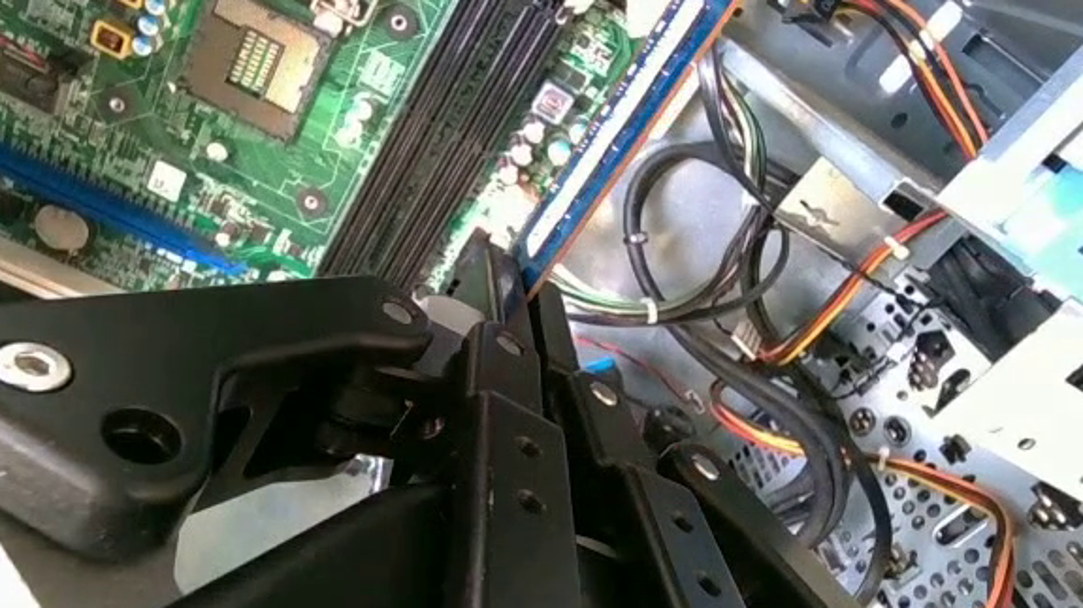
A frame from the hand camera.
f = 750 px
Operator: Wider than 1 inch? I mean the square processor socket.
Robot: yes
